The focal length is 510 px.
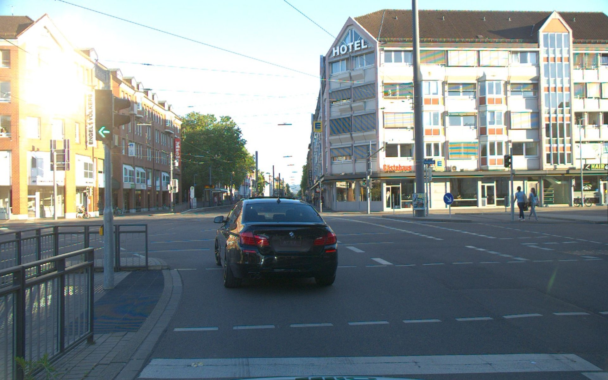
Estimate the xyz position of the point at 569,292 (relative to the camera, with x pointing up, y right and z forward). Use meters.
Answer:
(-1.59, 4.10, 8.05)

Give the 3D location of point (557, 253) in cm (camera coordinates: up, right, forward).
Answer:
(-167, 652, 1343)

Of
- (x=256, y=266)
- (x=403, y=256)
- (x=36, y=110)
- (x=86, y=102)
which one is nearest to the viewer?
(x=256, y=266)

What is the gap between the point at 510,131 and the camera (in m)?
53.8

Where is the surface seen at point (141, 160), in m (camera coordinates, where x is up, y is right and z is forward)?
(3.76, -25.28, 77.21)

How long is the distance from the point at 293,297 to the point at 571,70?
5566 centimetres

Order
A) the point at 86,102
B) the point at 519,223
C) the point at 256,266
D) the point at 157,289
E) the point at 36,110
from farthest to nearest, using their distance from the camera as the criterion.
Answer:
the point at 86,102
the point at 36,110
the point at 519,223
the point at 157,289
the point at 256,266

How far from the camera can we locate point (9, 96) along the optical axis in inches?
2195

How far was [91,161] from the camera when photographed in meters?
58.0

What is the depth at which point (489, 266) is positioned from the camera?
35.9 feet

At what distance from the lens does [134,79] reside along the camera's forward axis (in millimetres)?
77922

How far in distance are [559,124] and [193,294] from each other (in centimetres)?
5621

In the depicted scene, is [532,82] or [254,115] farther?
[532,82]

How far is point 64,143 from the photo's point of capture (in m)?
53.3

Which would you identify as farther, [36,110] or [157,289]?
[36,110]

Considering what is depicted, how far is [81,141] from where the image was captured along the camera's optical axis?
5594 cm

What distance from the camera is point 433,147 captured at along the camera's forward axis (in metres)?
52.6

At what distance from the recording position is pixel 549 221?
24.2 meters

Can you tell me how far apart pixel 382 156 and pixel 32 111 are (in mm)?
35278

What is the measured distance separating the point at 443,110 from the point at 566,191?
52.4ft

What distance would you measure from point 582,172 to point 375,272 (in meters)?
52.3

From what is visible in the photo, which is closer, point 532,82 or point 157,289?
point 157,289

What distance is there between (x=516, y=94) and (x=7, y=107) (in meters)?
54.0
